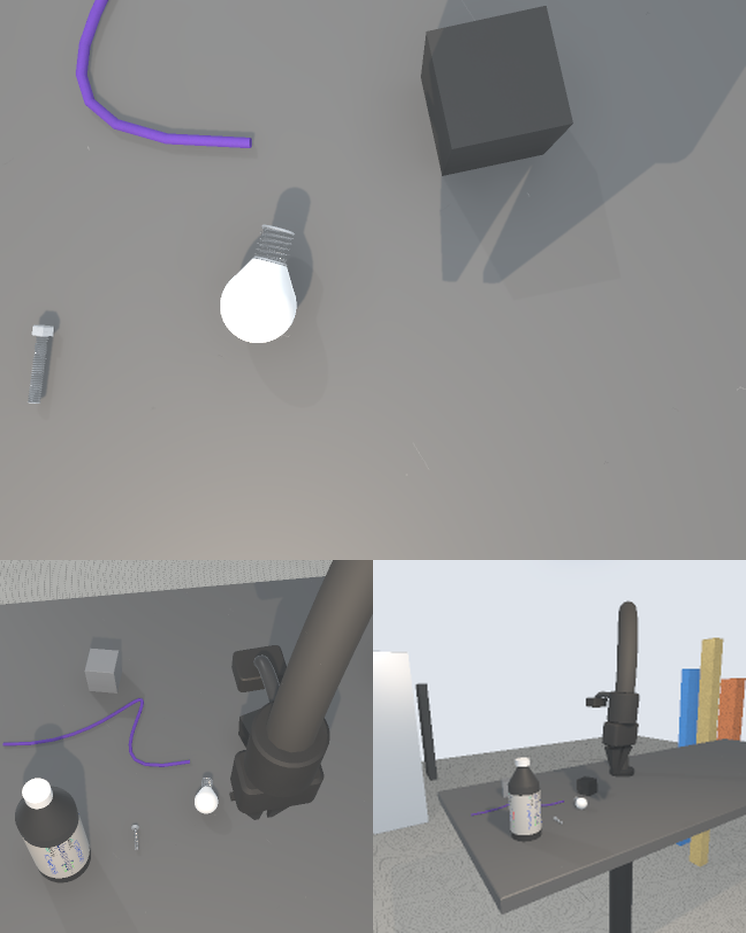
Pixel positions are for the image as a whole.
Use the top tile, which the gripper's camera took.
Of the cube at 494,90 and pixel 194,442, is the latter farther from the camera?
Yes.
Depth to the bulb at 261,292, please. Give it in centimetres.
23.7 centimetres.
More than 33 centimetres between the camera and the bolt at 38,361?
No.
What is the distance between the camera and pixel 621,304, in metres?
0.261 metres.
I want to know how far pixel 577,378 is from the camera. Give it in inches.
10.2 inches.
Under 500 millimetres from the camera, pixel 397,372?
Yes.
